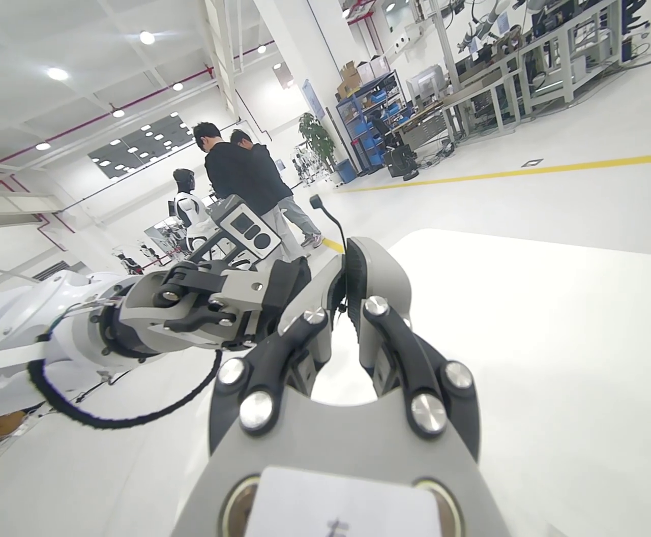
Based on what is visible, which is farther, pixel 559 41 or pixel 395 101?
pixel 395 101

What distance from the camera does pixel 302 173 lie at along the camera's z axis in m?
6.065

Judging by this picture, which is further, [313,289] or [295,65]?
[295,65]

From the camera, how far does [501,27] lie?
2.935 meters

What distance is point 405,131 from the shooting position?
12.913ft

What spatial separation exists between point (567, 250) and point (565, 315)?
12.3 centimetres

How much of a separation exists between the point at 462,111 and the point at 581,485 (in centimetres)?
458.3

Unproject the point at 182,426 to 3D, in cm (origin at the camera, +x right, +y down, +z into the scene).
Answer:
(-107.4, 115.7, 149.3)

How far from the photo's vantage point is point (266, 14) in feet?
14.005

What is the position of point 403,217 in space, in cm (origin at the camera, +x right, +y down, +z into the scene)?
(62.8, -36.9, 246.5)

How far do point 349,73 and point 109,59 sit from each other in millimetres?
4559

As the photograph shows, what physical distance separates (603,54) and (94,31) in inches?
293.72

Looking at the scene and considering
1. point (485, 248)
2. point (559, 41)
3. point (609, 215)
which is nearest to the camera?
point (485, 248)

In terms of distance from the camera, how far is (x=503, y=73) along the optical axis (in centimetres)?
298.9

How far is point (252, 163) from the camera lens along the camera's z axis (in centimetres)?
201.4

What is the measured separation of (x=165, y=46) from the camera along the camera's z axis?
4770 millimetres

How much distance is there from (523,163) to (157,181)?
6785 millimetres

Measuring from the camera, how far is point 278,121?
6066mm

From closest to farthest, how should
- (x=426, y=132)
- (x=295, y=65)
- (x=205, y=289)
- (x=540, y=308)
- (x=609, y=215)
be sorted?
(x=205, y=289) < (x=540, y=308) < (x=609, y=215) < (x=426, y=132) < (x=295, y=65)

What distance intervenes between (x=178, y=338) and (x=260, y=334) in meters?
0.066

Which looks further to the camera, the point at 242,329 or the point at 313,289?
the point at 242,329

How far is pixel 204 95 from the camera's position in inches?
227.15

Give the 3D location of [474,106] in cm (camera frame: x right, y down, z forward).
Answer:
(206.3, -232.6, 361.8)
